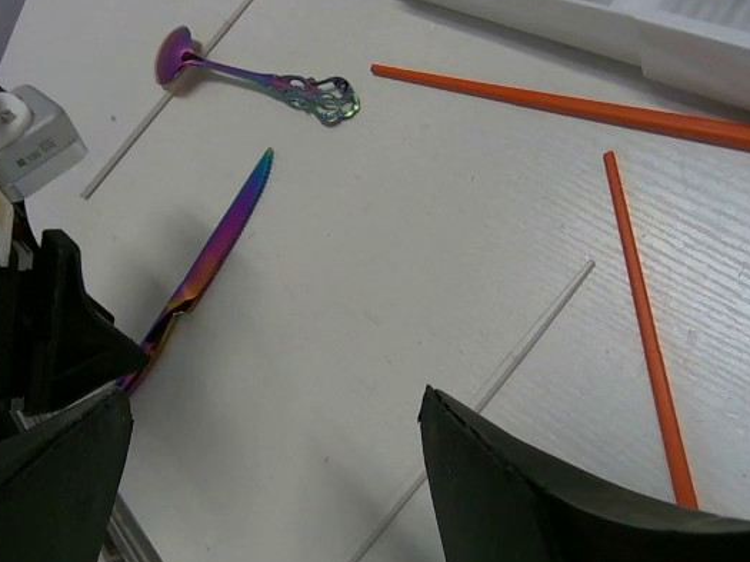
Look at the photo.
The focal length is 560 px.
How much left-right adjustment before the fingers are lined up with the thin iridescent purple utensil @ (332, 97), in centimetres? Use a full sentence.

The lateral move that lines the hand up with the thin iridescent purple utensil @ (332, 97) is 2.4cm right.

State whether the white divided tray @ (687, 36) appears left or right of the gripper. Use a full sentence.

The lateral correction needed for the white divided tray is to the right.

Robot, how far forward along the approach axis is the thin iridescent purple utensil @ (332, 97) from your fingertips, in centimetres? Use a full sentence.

Along the tool axis, the thin iridescent purple utensil @ (332, 97) sits beyond the tool tip by 22.7cm.

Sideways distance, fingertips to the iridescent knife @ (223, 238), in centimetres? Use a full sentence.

Compared with the fingertips, the iridescent knife @ (223, 238) sits off to the side by 4.3cm left.

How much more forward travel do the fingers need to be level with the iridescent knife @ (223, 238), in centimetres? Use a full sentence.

Measured along the approach axis, the fingertips are short of the iridescent knife @ (223, 238) by 19.4cm.

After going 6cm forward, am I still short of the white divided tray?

yes

